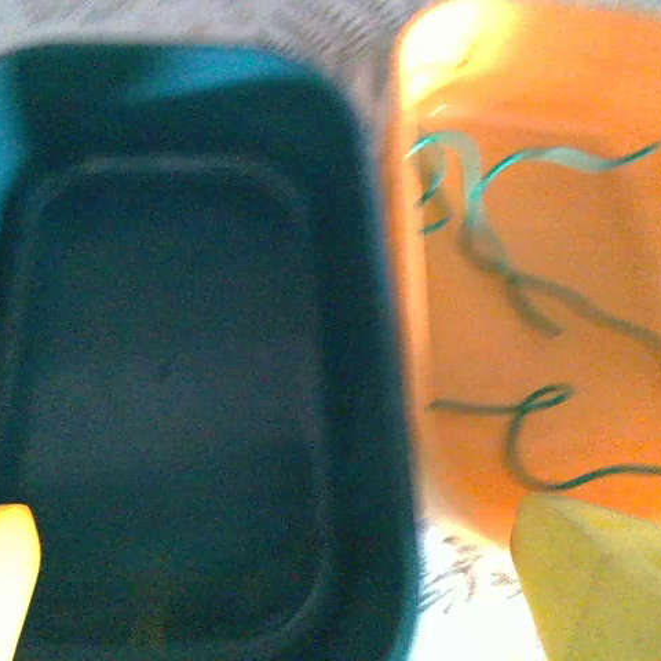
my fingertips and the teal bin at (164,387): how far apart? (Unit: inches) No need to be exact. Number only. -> 6
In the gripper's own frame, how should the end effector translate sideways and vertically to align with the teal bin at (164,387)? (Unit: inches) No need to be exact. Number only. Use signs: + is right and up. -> (-2, -2)
